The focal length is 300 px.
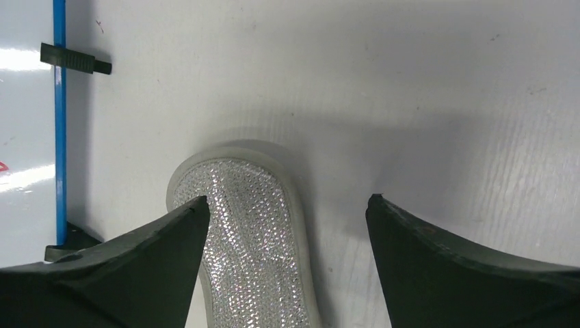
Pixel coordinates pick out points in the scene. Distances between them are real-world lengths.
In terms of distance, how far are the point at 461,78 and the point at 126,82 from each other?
21.9 cm

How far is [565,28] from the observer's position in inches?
4.45

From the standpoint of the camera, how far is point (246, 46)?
0.172 meters

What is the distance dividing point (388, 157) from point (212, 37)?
0.416ft

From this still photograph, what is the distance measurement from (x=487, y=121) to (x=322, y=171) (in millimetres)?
80

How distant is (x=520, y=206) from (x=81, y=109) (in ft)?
1.014

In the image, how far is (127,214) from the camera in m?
0.242

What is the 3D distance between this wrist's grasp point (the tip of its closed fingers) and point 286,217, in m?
0.027

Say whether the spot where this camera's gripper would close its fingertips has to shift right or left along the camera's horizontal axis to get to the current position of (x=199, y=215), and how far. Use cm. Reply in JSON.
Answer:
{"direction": "left", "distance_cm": 4.0}

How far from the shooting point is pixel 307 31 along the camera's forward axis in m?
0.155

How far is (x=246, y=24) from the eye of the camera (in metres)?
0.170

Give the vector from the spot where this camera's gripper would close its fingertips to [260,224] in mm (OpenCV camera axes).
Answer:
(-17, 17, 28)

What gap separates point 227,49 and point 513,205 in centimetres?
16.9

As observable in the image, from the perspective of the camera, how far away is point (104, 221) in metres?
0.258

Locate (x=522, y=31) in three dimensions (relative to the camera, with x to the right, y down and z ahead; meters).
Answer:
(0.094, -0.055, 0.118)

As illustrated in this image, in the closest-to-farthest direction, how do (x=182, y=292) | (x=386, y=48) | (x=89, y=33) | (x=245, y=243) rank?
(x=182, y=292) < (x=386, y=48) < (x=245, y=243) < (x=89, y=33)

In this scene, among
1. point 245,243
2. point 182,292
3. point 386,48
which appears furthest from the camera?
point 245,243

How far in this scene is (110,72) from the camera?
0.224 meters

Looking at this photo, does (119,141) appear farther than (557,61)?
Yes

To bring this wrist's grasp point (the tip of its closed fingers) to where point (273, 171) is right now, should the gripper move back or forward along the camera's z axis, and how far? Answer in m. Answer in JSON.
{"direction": "forward", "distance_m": 0.025}

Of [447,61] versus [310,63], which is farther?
[310,63]

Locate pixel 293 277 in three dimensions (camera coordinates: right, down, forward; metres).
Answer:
(0.002, 0.066, 0.175)

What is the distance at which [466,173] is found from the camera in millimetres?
135

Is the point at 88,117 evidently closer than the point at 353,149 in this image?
No

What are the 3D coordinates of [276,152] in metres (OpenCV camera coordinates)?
(-0.008, -0.009, 0.174)

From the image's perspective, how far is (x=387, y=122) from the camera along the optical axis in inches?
5.74

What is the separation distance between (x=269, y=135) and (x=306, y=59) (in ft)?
0.156
